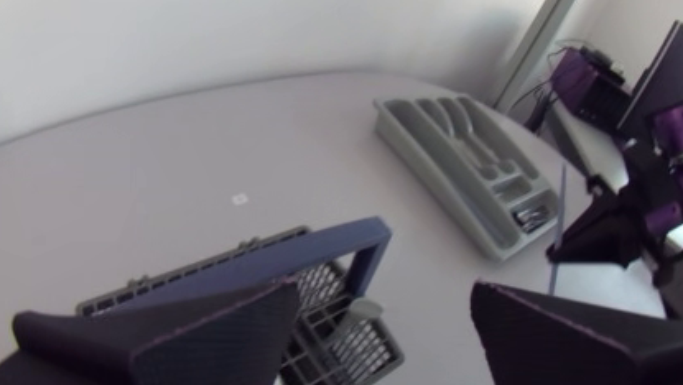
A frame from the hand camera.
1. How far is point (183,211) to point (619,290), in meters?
around 0.785 meters
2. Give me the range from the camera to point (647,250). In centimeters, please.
around 24.4 centimeters
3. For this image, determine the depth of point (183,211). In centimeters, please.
around 45.3 centimeters
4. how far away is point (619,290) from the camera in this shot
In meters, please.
around 0.576 meters
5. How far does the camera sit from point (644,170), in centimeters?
around 24.1 centimeters
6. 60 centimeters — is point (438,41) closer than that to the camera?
no
